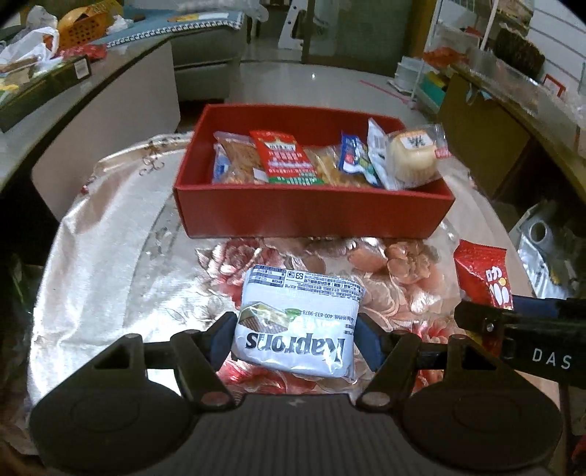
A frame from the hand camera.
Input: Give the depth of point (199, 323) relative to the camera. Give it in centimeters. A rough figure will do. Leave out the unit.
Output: 22
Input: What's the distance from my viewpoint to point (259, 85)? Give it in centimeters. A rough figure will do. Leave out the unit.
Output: 118
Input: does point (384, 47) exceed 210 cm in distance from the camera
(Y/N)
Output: N
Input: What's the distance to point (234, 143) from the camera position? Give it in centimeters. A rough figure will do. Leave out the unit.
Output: 29
